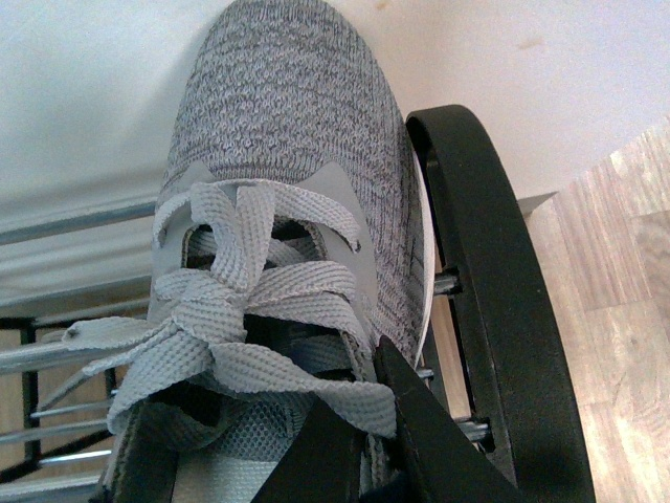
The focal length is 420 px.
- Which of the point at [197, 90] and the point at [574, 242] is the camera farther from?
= point at [574, 242]
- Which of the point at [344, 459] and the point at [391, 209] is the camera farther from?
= point at [391, 209]
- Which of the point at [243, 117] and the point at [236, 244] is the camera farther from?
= point at [243, 117]
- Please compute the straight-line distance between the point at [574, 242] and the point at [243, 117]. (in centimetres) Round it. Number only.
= 69
